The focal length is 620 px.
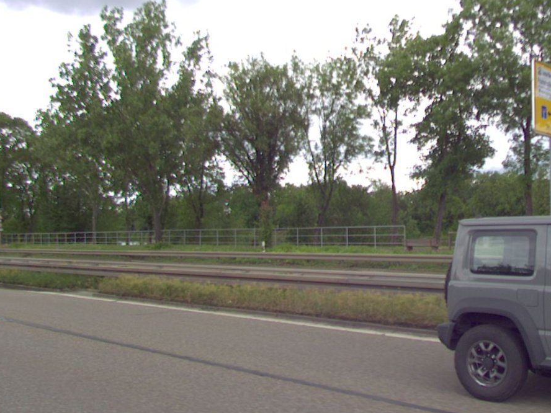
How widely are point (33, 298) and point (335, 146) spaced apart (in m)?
29.1

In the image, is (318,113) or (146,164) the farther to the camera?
(146,164)

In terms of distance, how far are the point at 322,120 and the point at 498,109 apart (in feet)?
46.0

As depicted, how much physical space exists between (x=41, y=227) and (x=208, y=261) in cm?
5066

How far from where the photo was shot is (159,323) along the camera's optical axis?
1194 cm

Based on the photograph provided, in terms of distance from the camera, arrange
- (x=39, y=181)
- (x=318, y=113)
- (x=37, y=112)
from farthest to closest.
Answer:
(x=39, y=181)
(x=37, y=112)
(x=318, y=113)

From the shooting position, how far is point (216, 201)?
52046 millimetres

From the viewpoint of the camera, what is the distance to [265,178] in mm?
35630

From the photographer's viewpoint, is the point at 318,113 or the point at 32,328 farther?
the point at 318,113

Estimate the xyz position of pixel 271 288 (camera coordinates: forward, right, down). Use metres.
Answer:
(13.27, -0.06, 1.69)

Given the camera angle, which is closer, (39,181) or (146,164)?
(146,164)

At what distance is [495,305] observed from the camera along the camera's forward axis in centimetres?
538

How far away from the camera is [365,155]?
147ft

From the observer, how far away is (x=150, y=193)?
1802 inches

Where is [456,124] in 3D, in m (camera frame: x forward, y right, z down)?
(32.27, 9.64, -4.26)

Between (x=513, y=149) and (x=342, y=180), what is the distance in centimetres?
1491

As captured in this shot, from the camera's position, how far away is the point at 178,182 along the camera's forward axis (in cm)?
4505

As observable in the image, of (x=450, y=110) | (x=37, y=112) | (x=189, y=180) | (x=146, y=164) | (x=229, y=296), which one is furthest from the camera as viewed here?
(x=37, y=112)

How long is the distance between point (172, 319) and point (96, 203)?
5851 centimetres

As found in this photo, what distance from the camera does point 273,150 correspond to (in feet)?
119

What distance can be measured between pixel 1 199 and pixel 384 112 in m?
53.9

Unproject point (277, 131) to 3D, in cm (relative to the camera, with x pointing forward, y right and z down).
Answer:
(3613, 15, -417)

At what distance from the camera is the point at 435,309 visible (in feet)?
19.4
